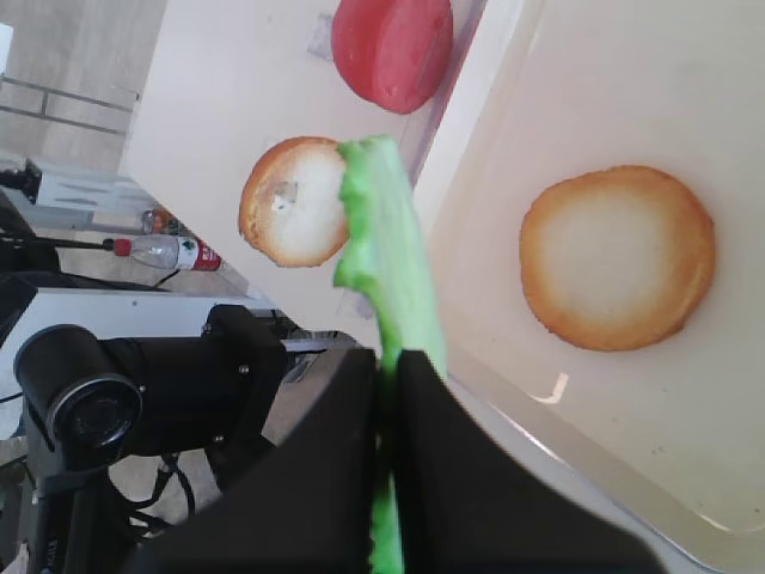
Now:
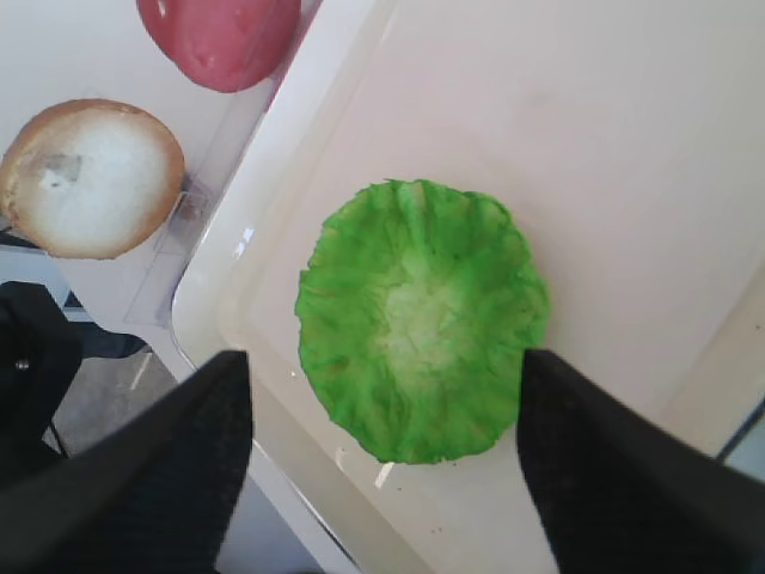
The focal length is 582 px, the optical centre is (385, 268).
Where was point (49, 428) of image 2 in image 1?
[264, 424]
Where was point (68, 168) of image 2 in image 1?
[289, 192]
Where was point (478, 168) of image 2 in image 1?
[637, 134]
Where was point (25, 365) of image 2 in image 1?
[246, 369]
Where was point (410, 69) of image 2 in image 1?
[560, 66]
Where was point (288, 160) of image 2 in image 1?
[457, 162]
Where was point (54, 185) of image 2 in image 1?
[280, 208]
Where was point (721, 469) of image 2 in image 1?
on the gripper
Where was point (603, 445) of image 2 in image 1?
on the gripper
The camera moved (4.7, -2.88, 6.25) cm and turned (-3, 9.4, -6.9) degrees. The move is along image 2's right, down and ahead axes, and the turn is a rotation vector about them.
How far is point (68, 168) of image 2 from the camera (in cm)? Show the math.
In image 1: (289, 192)
Lens distortion: small
Without the rotation = (289, 192) rotated by (3, -9.4, 6.9) degrees = (199, 139)
Shift in x = 199 - 68 = 131 px
Pixels from centre = 199 - 385 = -186 px
Depth = (focal length * move right - pixels from centre * move ahead) / shift = (582 * 4.7 - (-186) * 6.25) / 131 = (2735.4 - (-1162.5)) / 131 = 3897.9 / 131 = 29.8 cm
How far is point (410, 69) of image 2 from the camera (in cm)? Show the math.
In image 1: (560, 66)
Lens distortion: small
Without the rotation = (560, 66) rotated by (3, -9.4, 6.9) degrees = (486, 56)
Shift in x = 486 - 410 = 76 px
Pixels from centre = 486 - 385 = 101 px
Depth = (focal length * move right - pixels from centre * move ahead) / shift = (582 * 4.7 - 101 * 6.25) / 76 = (2735.4 - 631.25) / 76 = 2104.15 / 76 = 27.7 cm
